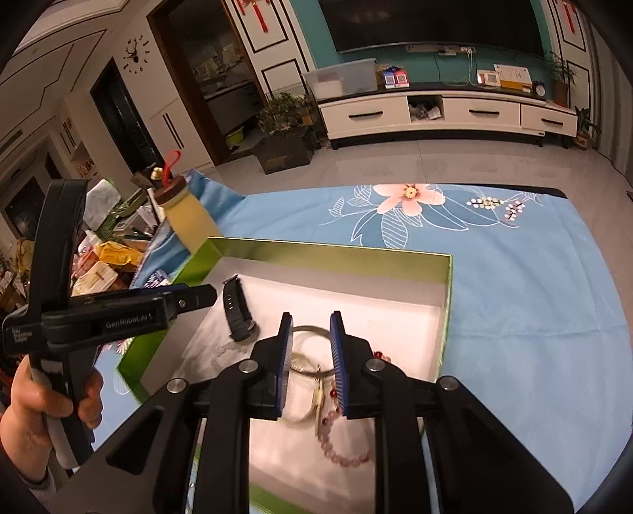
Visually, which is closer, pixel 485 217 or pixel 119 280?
pixel 485 217

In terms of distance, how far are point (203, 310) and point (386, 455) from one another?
0.963 ft

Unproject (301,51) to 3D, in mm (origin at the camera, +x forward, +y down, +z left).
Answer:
(1361, -1562, 85)

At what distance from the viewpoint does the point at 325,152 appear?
1.73 m

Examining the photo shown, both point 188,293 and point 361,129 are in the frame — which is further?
point 361,129

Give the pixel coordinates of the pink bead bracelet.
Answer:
(344, 455)

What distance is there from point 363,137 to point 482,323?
1691 millimetres

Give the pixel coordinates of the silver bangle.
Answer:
(305, 362)

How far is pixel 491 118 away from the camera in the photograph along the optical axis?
108.8cm

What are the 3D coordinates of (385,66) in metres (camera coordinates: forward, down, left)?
(1.267, -1.341, -0.508)

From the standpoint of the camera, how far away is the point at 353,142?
5.387 feet

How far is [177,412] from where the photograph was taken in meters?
0.06

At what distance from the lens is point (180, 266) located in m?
0.40

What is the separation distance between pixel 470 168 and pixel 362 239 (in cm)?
124.0

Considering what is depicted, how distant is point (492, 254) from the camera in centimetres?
22.6

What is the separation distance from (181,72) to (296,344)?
2813 mm

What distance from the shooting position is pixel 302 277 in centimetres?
26.4

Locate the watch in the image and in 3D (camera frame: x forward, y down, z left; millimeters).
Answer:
[237, 312], at (245, 59, 79)

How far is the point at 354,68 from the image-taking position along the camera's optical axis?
118.6cm

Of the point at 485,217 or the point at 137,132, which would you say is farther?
the point at 137,132
